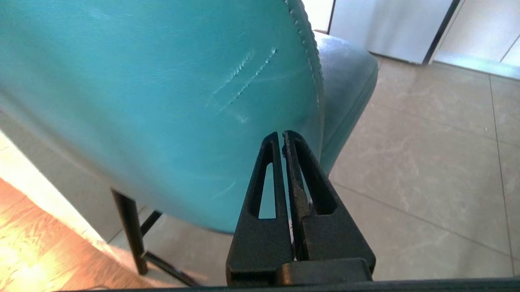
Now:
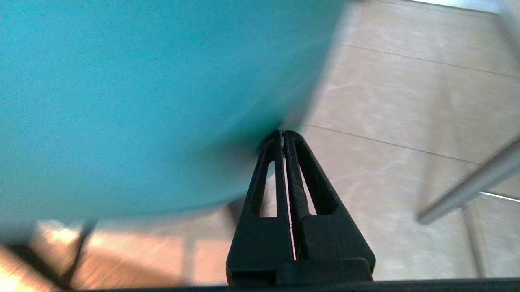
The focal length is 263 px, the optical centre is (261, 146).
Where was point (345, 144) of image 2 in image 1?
[377, 213]
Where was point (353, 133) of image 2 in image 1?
[387, 203]
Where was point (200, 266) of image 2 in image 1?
out of view
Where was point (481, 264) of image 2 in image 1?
out of view
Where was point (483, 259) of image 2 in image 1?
out of view
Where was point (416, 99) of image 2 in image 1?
[463, 177]
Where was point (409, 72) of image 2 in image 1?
[460, 146]
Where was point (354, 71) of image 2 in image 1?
[398, 137]
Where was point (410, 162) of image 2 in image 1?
[445, 247]
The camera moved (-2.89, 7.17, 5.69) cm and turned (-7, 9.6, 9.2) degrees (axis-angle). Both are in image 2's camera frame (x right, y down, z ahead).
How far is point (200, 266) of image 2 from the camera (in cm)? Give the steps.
Same point in image 1: out of view, so can't triangulate
Estimated depth ≈ 64.4 cm
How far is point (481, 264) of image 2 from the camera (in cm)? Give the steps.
Same point in image 1: out of view, so can't triangulate
Estimated depth ≈ 67.8 cm
